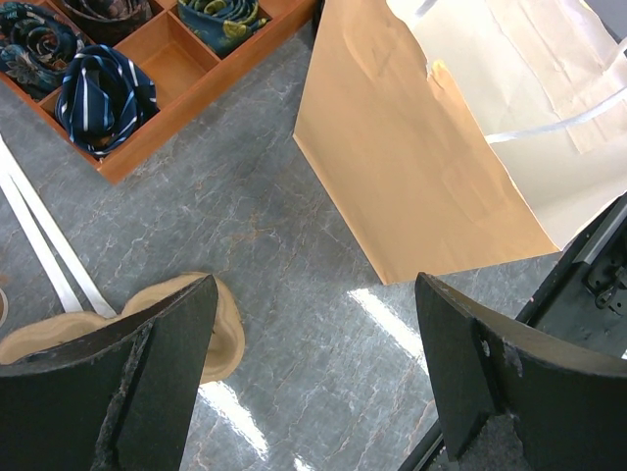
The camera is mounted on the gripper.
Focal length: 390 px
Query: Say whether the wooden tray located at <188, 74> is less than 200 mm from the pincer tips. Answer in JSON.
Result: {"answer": false}
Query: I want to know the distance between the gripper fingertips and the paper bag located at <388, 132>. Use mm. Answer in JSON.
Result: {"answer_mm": 162}
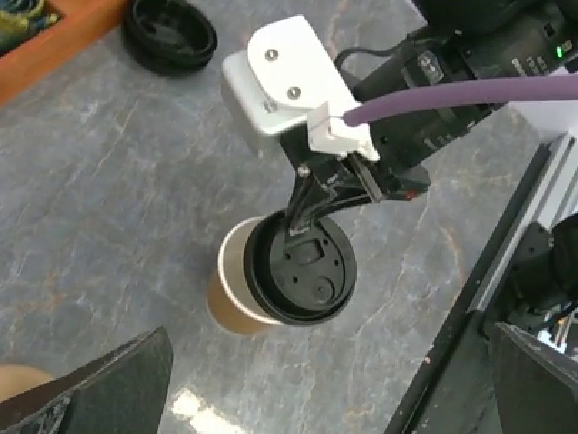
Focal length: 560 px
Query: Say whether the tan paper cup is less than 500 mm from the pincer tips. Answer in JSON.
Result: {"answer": true}
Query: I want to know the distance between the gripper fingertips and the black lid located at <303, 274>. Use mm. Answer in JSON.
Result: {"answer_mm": 249}
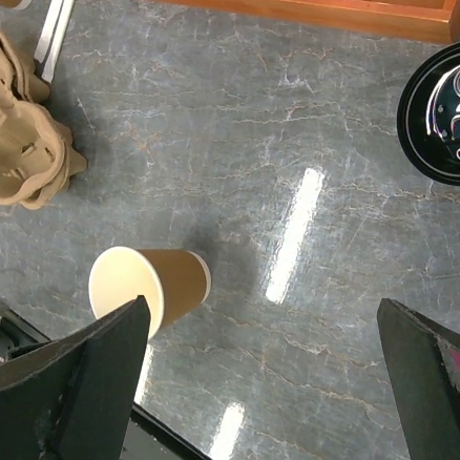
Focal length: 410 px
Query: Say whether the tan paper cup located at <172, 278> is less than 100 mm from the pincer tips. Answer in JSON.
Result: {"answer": false}
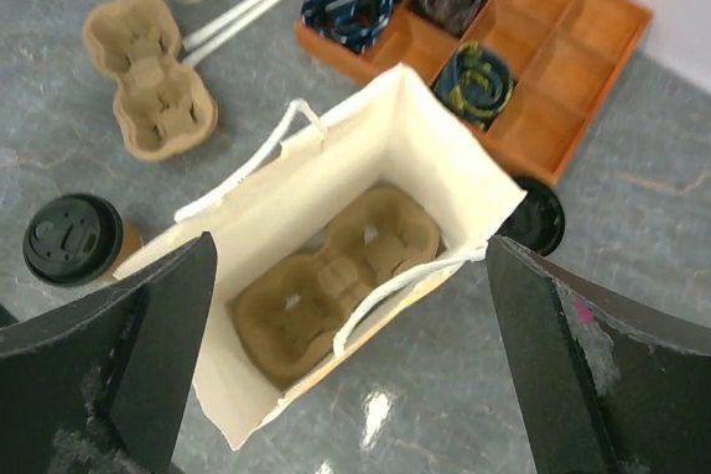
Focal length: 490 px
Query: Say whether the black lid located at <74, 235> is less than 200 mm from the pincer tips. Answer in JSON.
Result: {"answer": false}
